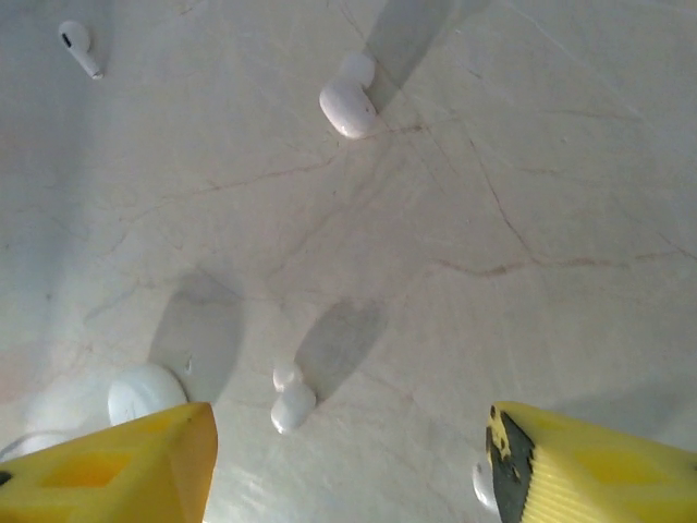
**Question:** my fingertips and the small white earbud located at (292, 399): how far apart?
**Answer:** Approx. 3.2 in

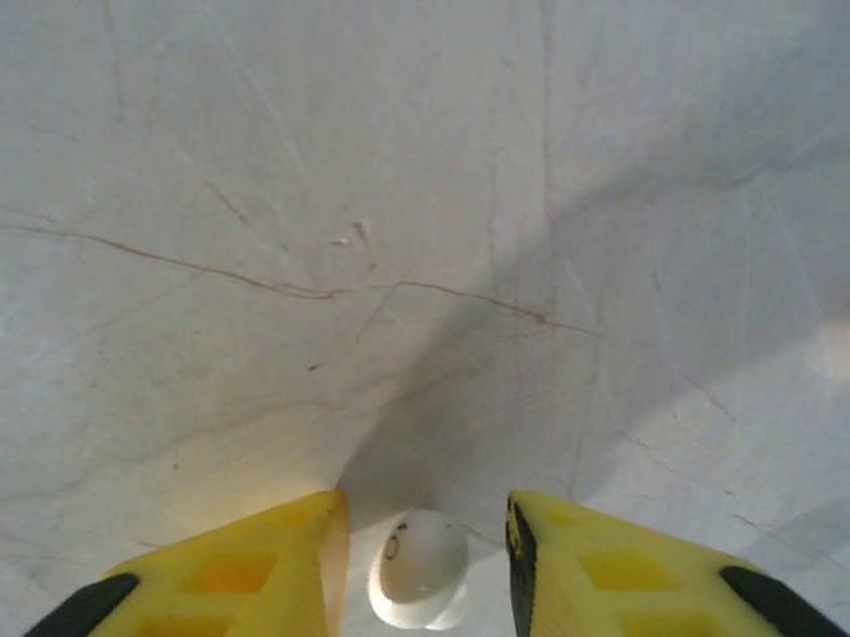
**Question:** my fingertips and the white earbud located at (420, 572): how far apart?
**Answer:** Approx. 0.4 in

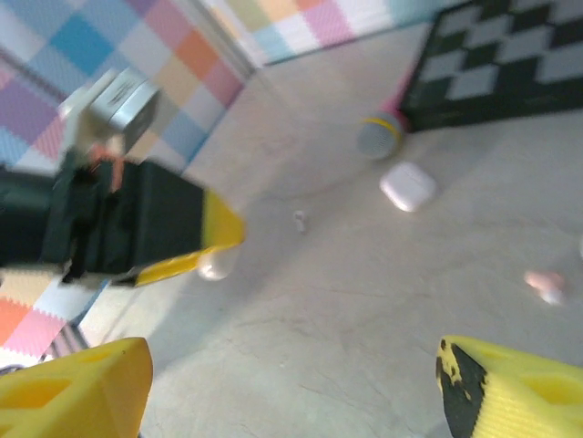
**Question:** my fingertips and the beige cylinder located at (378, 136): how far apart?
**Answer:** Approx. 14.3 in

